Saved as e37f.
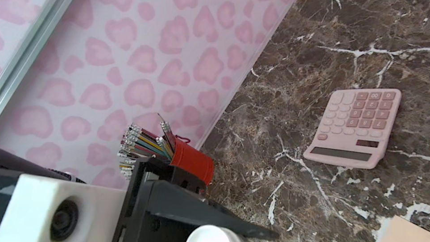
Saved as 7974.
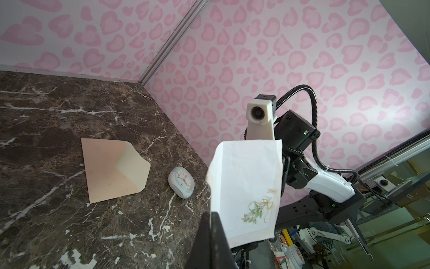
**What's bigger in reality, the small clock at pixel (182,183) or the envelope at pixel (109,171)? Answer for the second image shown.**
The envelope

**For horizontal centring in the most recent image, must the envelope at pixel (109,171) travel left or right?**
Right

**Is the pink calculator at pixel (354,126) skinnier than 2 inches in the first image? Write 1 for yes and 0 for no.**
0

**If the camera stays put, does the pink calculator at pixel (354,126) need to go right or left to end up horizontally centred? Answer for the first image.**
Left

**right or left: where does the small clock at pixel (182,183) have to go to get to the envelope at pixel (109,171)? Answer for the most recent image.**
Left

